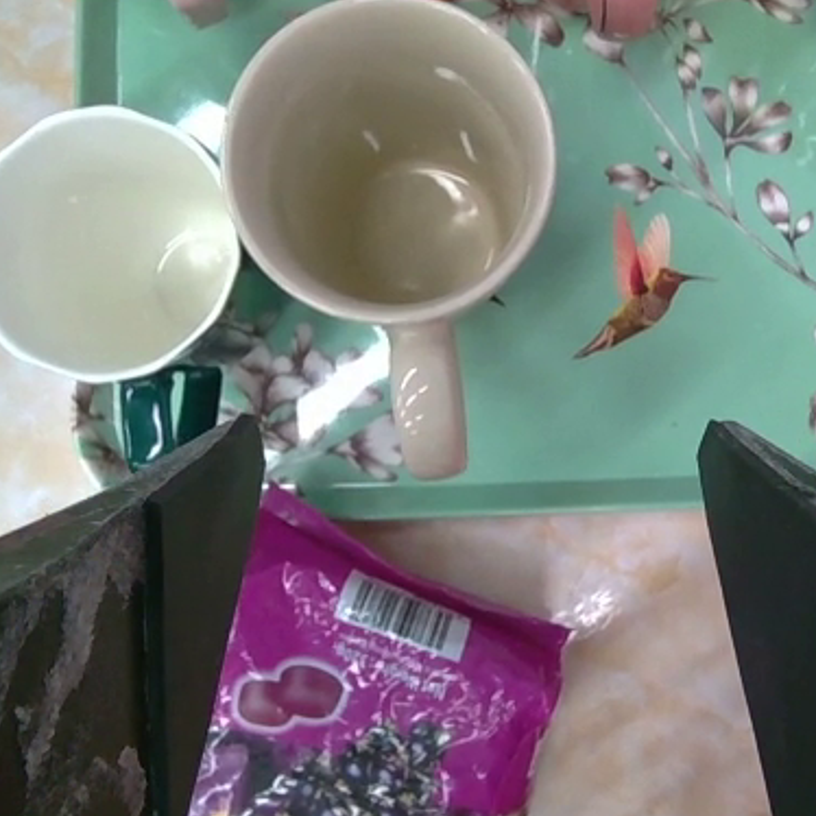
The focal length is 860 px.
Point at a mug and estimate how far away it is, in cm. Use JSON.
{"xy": [389, 158], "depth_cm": 34.3}
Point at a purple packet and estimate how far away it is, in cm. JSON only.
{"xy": [385, 703], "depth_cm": 29.3}
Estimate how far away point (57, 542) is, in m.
0.090
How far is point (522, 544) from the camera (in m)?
0.365
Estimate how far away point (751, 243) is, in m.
0.376
